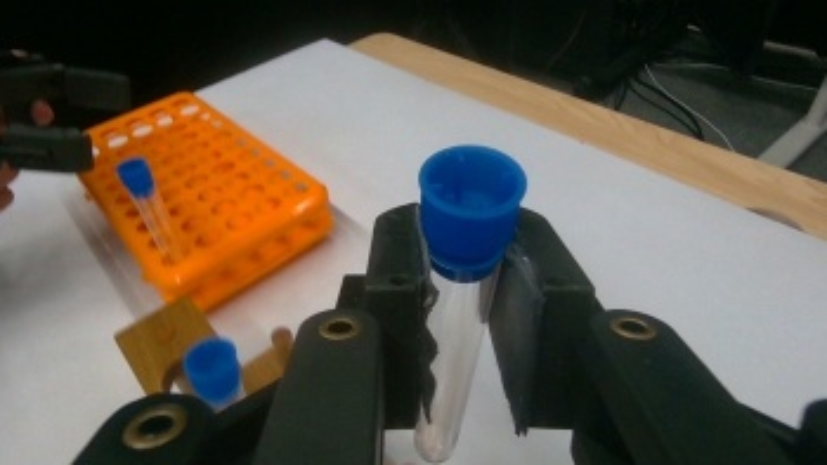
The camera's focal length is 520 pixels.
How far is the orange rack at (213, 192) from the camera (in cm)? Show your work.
True size ~ 12.3 cm
Opposite edges: (124, 240), (266, 145)
Size in pixels = sqrt((266 - 124)**2 + (240 - 145)**2) = 171 px
Distance from the camera = focal length * true size / size in pixels = 520 * 12.3 / 171 = 37.4 cm
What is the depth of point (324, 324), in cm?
6.7
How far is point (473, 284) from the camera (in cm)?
7.7
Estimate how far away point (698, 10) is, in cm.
186.2
